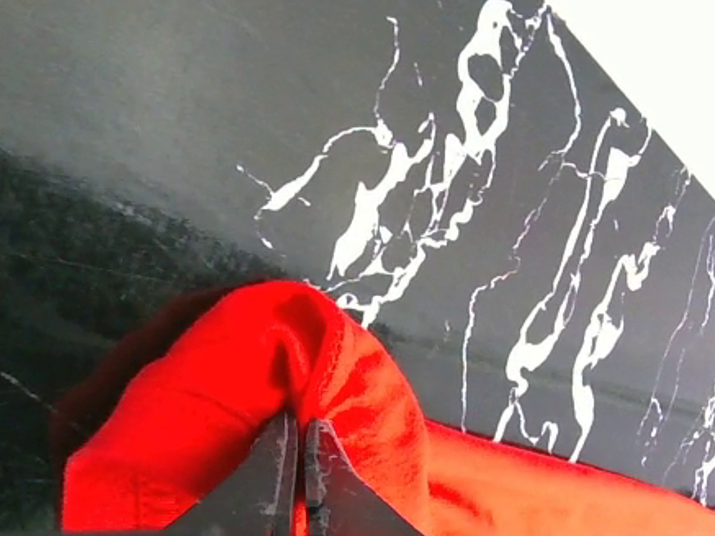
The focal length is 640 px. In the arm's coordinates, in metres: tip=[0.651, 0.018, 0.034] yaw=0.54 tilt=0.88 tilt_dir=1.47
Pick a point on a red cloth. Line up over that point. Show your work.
Red cloth: at (274, 345)
Where the gripper would land: (266, 417)
Error right in the picture: about -0.008 m
Error up in the picture: about 0.021 m
Picture right, in the arm's axes = (cos(yaw), sin(yaw)) = (cos(0.54), sin(0.54)) = (0.858, 0.514)
Picture up, in the arm's axes = (-sin(yaw), cos(yaw)) = (-0.514, 0.858)
Move = error right * picture right + error up * picture up = -0.008 * (0.858, 0.514) + 0.021 * (-0.514, 0.858) = (-0.018, 0.014) m
Target = tip + move = (0.651, 0.018) + (-0.018, 0.014) = (0.633, 0.032) m
Length of the move = sqrt((-0.018)^2 + 0.014^2) = 0.023 m
Lined up before the move (within 0.02 m)? 0.023 >= 0.02, so no
